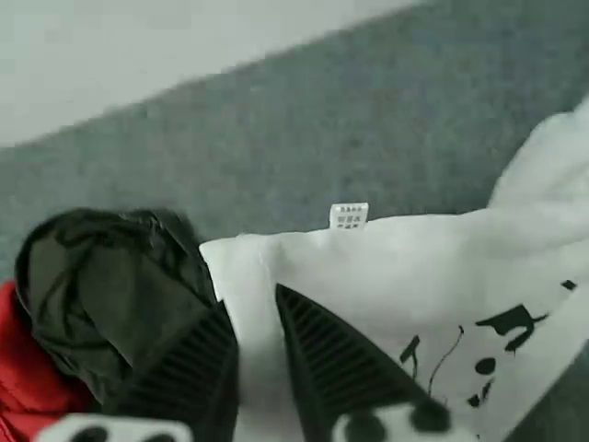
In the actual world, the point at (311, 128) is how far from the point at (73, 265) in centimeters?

24.6 cm

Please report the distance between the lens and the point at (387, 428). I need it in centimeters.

7.3 cm

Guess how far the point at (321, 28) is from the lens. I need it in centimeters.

48.4 cm

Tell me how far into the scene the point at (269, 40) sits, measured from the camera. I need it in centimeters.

48.9 cm

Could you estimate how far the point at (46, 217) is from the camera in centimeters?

44.2 cm

